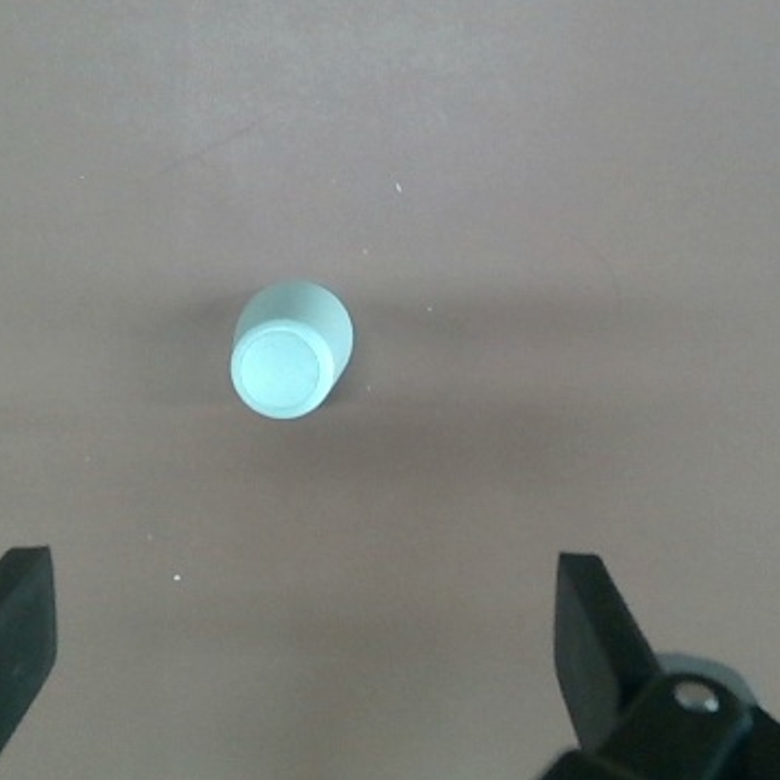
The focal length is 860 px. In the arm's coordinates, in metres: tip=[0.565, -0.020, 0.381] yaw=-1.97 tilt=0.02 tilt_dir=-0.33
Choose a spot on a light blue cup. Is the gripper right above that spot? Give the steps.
Light blue cup: at (294, 336)
Going straight down, the gripper lands at: (349, 300)
Offset right in the picture ≈ -0.028 m
Offset up in the picture ≈ -0.006 m
Picture right, in the arm's axes = (cos(yaw), sin(yaw)) = (cos(-1.97), sin(-1.97)) = (-0.389, -0.921)
Picture up, in the arm's axes = (-sin(yaw), cos(yaw)) = (0.921, -0.389)
Move = offset right * picture right + offset up * picture up = -0.028 * (-0.389, -0.921) + (-0.006) * (0.921, -0.389) = (0.005, 0.028) m
Target = tip + move = (0.565, -0.020) + (0.005, 0.028) = (0.570, 0.008) m
Distance to move = sqrt(0.005^2 + 0.028^2) = 0.028 m
Lined up (within 0.02 m)? 0.028 >= 0.02, so no
